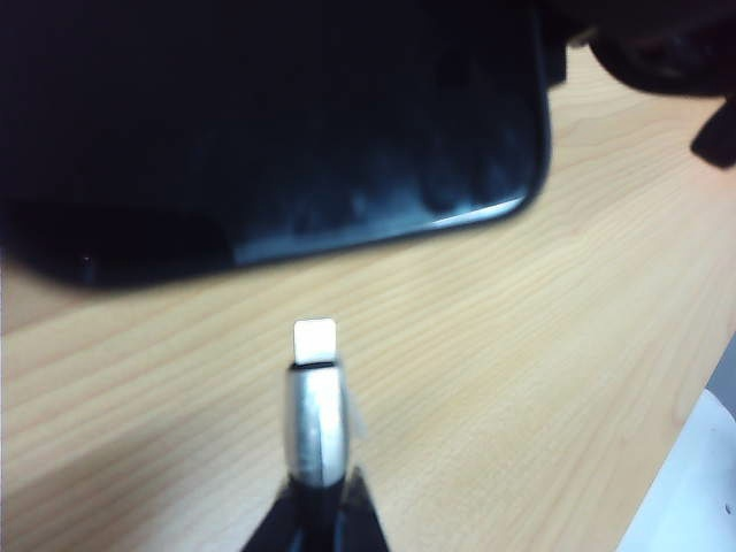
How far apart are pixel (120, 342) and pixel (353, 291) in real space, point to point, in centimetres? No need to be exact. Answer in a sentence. I get 8 centimetres.
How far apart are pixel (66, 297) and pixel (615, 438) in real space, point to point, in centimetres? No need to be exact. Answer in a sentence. I get 26 centimetres.
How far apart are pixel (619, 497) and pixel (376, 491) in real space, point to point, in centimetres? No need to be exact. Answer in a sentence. I get 15 centimetres.
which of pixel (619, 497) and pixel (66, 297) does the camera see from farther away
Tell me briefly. pixel (619, 497)
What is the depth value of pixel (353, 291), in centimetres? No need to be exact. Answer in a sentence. It's 19 centimetres away.
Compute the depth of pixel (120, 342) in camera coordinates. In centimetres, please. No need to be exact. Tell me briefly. Depth: 14 centimetres.
